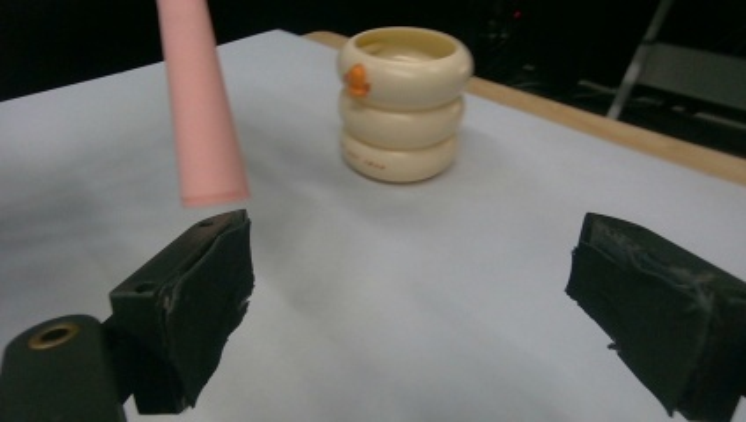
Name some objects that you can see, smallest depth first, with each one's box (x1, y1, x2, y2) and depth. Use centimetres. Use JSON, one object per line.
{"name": "pink cylindrical stick", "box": [157, 0, 248, 207], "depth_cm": 16.4}
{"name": "cream ribbed cup", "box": [338, 26, 473, 183], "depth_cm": 26.6}

